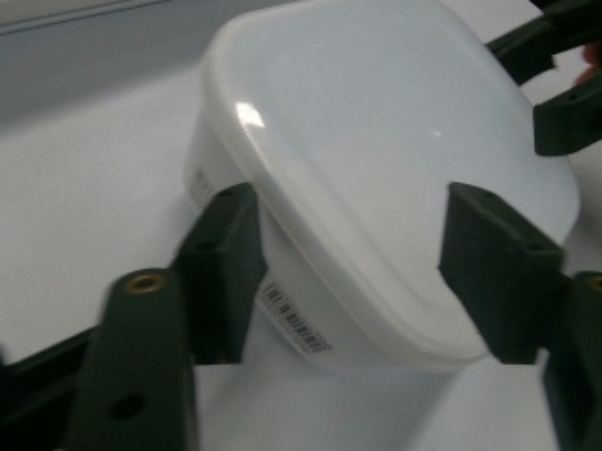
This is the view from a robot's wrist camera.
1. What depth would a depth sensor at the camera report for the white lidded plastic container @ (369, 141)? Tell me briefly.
12.4 cm.
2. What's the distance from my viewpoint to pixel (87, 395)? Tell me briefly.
I'd estimate 5.2 cm.
